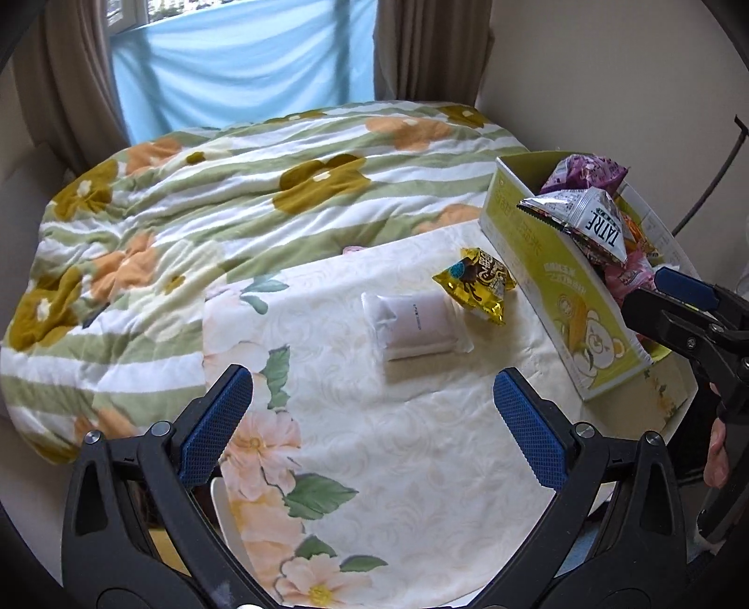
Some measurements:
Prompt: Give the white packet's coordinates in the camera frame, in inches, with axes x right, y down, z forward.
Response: (1.7, 1.5, 11.3)

